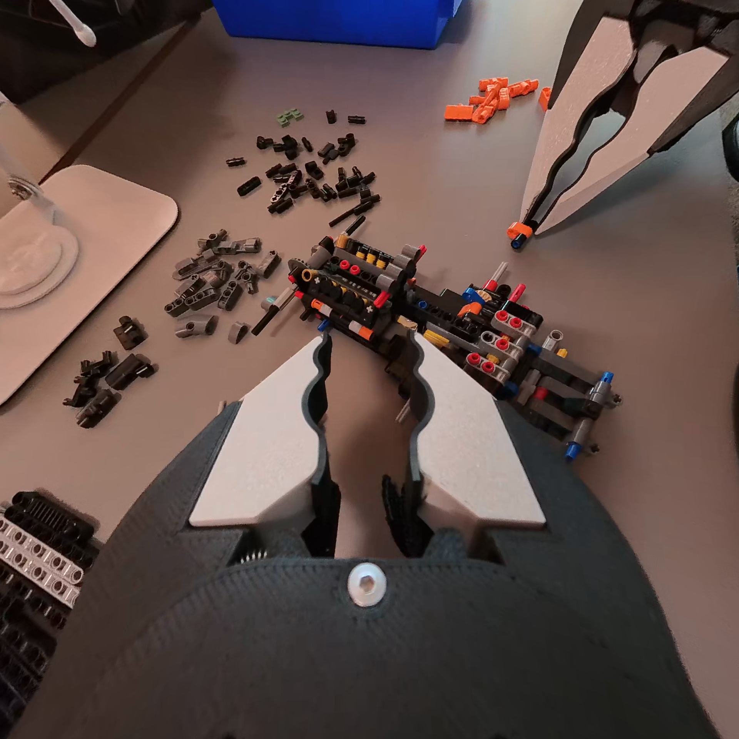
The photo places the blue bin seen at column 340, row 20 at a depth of 13.1 inches.
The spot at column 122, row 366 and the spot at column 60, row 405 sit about 2.0 inches from each other.
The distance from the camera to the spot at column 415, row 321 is 7.5 inches.
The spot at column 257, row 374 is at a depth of 8.3 inches.
